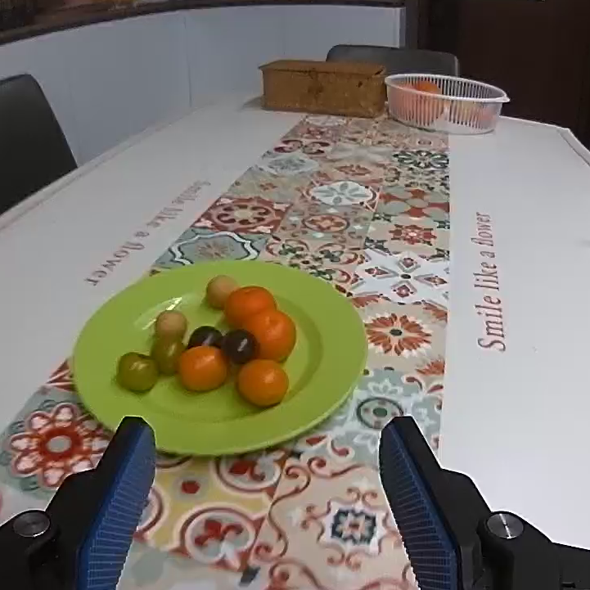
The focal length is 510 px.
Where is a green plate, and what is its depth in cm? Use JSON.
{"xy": [194, 423], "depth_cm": 31.6}
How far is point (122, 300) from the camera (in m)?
0.424
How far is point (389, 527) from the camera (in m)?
0.259
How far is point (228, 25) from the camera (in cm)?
189.3
